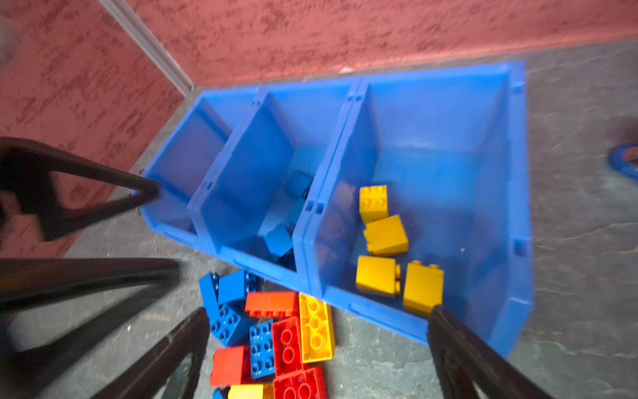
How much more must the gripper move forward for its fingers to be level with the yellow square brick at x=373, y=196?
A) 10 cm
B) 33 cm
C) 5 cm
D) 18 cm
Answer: D
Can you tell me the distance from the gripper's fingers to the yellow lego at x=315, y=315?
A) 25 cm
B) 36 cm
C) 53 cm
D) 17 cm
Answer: D
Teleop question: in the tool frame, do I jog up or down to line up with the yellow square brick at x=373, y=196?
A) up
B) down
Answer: B
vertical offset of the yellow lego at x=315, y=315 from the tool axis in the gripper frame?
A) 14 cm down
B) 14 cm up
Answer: A
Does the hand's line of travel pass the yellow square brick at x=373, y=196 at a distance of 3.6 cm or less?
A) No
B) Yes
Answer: A
